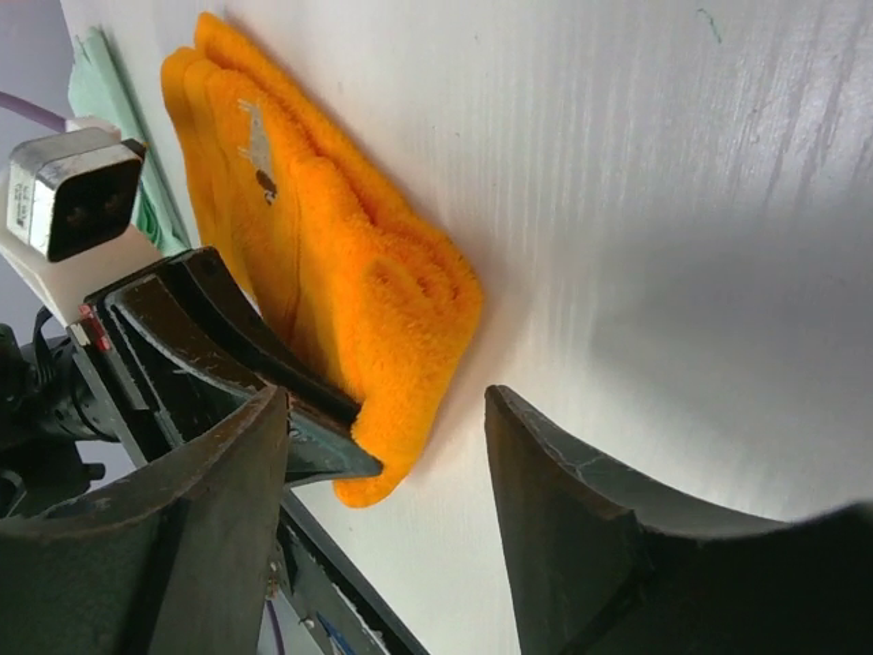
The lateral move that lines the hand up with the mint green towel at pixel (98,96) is 22.5 cm left.
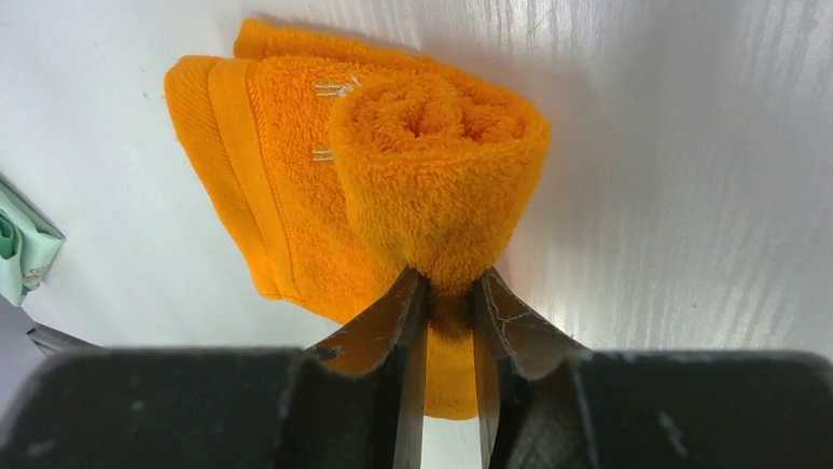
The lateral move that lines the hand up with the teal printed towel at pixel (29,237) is 31.3 cm left.
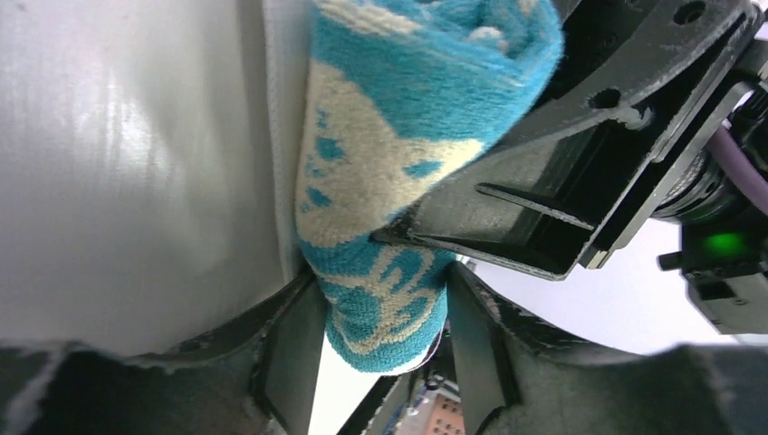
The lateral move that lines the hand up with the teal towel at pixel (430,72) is 1.0 cm right.
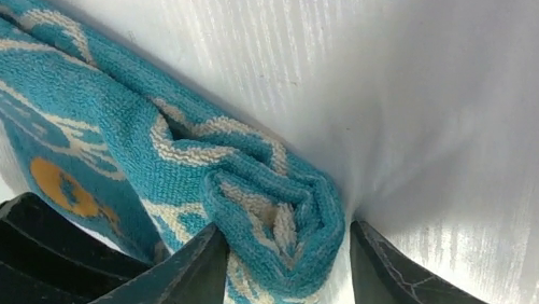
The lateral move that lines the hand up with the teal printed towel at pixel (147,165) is 4.5 cm left.
